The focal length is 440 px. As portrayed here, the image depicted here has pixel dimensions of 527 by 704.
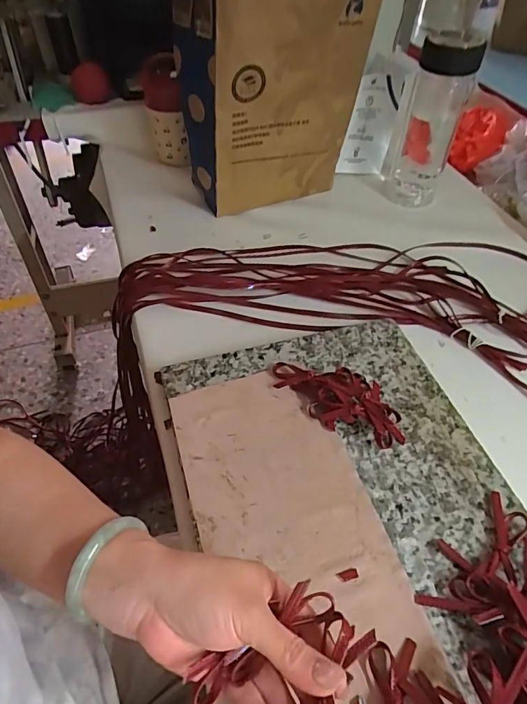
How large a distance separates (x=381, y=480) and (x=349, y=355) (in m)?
0.150

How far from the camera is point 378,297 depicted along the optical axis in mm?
598

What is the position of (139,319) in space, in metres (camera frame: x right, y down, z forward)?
(-0.161, -0.041, 0.570)

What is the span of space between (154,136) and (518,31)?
0.970 meters

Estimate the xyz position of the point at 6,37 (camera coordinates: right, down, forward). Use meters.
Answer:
(-0.486, -0.593, 0.827)

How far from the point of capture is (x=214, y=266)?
623 mm

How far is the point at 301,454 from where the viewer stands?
0.420 m

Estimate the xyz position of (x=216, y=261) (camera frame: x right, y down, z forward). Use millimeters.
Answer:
(-67, -127, 626)

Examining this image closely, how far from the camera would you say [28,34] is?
2.900 ft

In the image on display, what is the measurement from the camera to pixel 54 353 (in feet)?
4.494

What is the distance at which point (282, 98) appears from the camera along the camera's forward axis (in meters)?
0.610

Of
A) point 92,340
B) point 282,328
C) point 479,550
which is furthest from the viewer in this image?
point 92,340

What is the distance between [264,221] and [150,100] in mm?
359

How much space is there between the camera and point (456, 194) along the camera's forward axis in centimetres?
75.3

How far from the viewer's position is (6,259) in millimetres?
1720

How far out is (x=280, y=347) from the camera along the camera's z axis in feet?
1.657

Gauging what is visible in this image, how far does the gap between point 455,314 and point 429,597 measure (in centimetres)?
35.1

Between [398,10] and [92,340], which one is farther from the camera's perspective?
[92,340]

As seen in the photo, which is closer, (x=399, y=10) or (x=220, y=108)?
(x=220, y=108)

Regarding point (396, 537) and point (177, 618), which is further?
point (396, 537)

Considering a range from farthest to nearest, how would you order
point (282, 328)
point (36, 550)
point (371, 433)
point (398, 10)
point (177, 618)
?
1. point (398, 10)
2. point (282, 328)
3. point (371, 433)
4. point (36, 550)
5. point (177, 618)

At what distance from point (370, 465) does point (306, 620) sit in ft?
0.549

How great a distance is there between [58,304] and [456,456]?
1.203 meters
